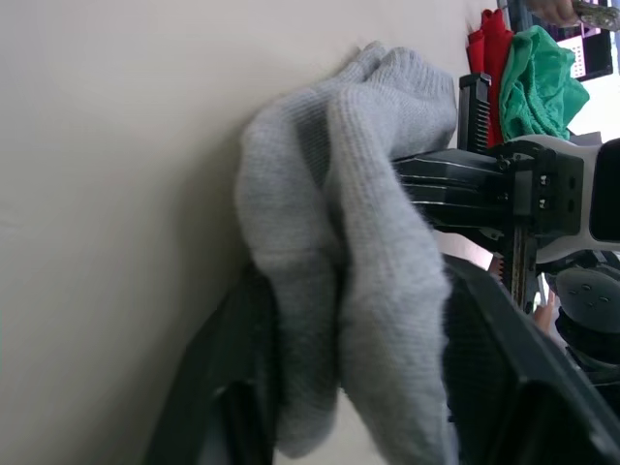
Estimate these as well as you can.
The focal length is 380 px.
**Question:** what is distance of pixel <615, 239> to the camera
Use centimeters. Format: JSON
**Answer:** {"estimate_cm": 15.1}

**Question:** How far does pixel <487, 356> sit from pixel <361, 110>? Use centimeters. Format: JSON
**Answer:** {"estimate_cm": 4.9}

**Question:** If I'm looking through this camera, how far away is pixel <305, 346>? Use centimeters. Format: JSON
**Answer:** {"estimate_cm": 6.9}

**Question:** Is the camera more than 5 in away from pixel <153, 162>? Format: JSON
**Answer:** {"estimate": false}

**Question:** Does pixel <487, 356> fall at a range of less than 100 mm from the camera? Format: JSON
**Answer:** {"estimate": true}

